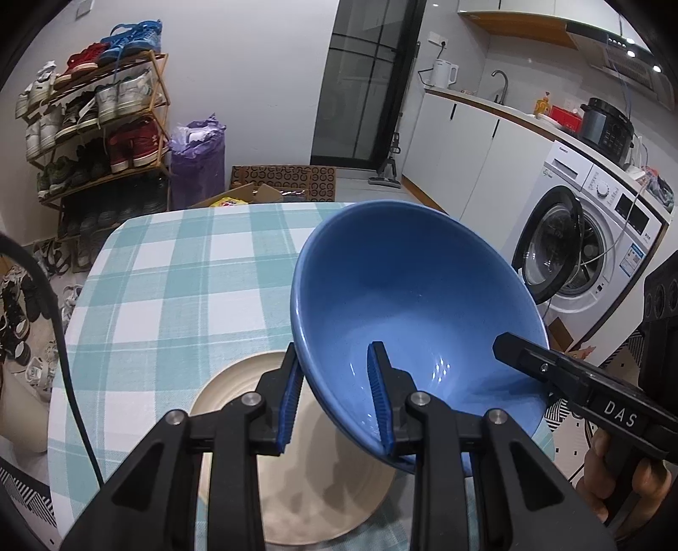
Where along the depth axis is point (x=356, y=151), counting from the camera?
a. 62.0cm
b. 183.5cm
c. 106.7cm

b

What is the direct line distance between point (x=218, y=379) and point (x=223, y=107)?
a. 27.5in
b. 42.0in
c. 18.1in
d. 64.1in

b

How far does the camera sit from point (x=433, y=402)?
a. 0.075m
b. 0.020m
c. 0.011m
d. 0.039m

a

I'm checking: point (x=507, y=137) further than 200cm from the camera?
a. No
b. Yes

a

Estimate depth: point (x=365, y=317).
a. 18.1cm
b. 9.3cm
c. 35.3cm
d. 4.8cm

a

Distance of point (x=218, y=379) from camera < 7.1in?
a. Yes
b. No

b

